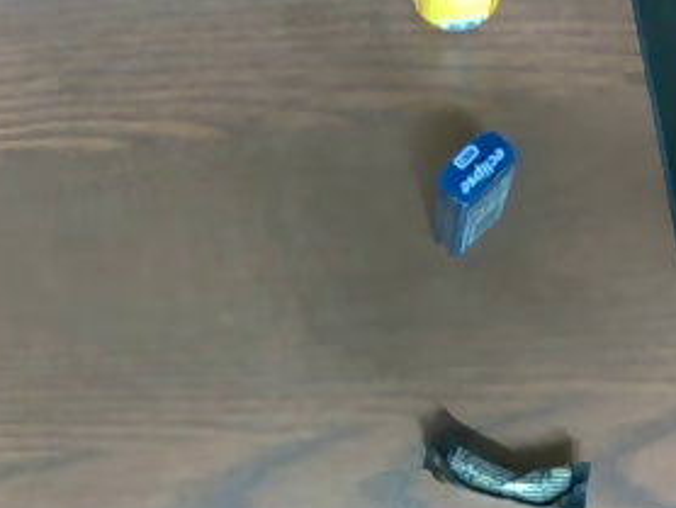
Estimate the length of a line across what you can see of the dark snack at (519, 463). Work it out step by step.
Physical span: about 8.5 cm
Endpoints: (427, 437), (588, 484)
Span in pixels = sqrt((588 - 427)^2 + (484 - 437)^2) = 168 px
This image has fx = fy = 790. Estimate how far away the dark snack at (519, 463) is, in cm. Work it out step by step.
Distance = focal length * physical span / span in pixels = 790 * 8.5 / 168 = 40.0 cm
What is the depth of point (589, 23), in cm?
48.0
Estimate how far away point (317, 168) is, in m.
0.463
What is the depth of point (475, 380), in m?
0.427
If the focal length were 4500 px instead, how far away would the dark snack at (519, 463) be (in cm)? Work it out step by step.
Distance = focal length * physical span / span in pixels = 4500 * 8.5 / 168 = 227.7 cm
